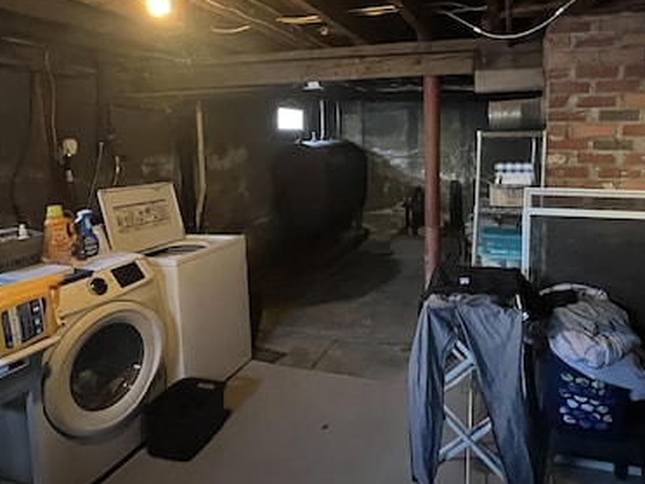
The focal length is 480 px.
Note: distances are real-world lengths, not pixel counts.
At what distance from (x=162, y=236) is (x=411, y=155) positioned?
486cm

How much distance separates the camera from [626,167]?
2.08 m

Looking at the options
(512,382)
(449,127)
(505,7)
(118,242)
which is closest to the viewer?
(512,382)

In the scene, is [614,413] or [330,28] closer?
[614,413]

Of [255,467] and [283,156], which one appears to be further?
[283,156]

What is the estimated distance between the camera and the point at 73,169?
3.32 metres

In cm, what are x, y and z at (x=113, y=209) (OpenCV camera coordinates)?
(-115, -21, 289)

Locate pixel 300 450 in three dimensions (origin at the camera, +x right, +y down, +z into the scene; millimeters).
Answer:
(-80, 1000, 2530)

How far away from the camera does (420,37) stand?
2.58 meters

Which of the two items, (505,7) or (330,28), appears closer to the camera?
(505,7)

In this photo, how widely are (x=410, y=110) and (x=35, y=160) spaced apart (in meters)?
5.25

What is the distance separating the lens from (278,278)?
5.33 meters

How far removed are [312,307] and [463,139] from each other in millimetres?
3788

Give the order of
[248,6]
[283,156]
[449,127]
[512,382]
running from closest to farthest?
1. [512,382]
2. [248,6]
3. [283,156]
4. [449,127]

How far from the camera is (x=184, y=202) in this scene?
14.2 feet

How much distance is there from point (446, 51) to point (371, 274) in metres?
3.15

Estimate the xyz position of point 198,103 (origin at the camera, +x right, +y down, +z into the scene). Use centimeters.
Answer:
(-103, -121, 418)

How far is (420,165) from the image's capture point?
7163mm

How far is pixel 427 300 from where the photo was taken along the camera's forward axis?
1709mm

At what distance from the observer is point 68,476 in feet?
7.46

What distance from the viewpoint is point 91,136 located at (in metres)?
3.41

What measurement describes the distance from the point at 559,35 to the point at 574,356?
4.94 feet

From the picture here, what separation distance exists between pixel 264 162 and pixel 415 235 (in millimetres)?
2786
